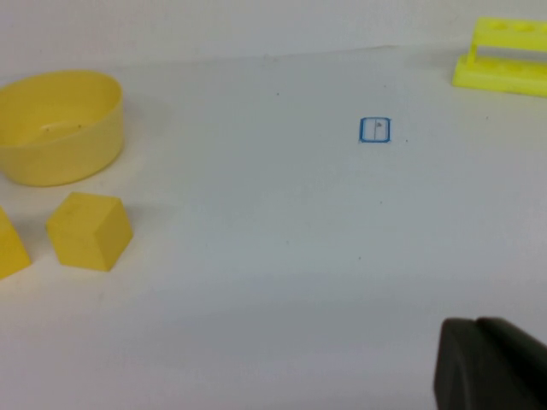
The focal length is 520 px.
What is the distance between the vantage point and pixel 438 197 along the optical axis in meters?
0.397

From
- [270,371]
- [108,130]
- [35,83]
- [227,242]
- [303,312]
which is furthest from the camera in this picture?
[35,83]

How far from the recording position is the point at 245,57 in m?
0.601

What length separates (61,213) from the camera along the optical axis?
0.347 meters

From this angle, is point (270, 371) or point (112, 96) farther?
point (112, 96)

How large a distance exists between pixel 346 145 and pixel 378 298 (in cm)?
17.1

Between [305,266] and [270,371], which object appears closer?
[270,371]

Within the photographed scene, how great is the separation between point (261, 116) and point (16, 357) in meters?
0.299

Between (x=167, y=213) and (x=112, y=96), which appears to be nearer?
(x=167, y=213)

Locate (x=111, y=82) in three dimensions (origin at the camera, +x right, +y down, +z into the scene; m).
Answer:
(-0.142, -0.119, 0.464)

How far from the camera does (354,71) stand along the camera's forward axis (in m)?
0.559

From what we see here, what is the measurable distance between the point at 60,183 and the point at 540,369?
1.357ft

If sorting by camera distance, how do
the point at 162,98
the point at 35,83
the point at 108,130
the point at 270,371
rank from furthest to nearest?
the point at 162,98 → the point at 35,83 → the point at 108,130 → the point at 270,371

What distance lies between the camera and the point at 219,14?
0.569m

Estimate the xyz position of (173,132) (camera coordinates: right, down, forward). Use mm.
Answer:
(-92, -79, 490)

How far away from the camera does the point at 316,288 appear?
0.338 metres

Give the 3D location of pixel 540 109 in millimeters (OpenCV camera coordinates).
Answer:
(246, -98, 479)

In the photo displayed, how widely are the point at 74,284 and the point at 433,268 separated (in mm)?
242

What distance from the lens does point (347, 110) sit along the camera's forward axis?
1.642 feet

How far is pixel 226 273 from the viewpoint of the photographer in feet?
1.158

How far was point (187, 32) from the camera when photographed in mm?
582

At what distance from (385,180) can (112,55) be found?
362 millimetres

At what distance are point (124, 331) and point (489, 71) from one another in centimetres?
41.4
